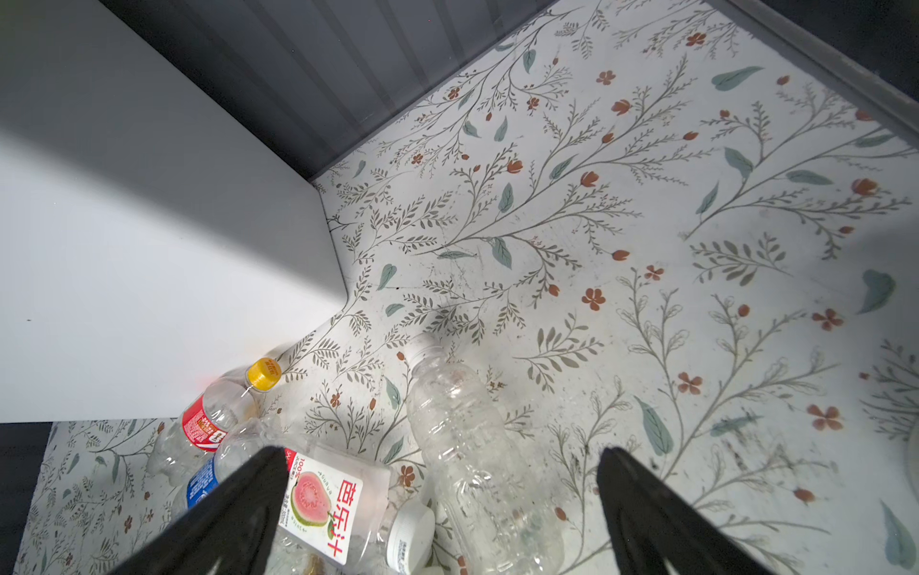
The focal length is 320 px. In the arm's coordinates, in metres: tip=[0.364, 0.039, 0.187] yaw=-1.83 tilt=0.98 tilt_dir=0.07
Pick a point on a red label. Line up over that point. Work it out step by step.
Red label: at (206, 436)
Where the gripper would land: (541, 450)
Error right in the picture ≈ -0.320 m
Error up in the picture ≈ 0.011 m
Picture right, in the arm's axes = (cos(yaw), sin(yaw)) = (cos(-1.83), sin(-1.83)) = (-0.256, -0.967)
Picture up, in the arm's axes = (-sin(yaw), cos(yaw)) = (0.967, -0.256)
Move = error right × picture right + error up × picture up = -0.320 × (-0.256, -0.967) + 0.011 × (0.967, -0.256) = (0.093, 0.307) m
Goal = tip + move = (0.364, 0.039) + (0.093, 0.307) = (0.457, 0.346) m
Distance to move = √(0.093² + 0.307²) = 0.321 m
Lined up already (within 0.02 m)? 0.321 ≥ 0.02, so no
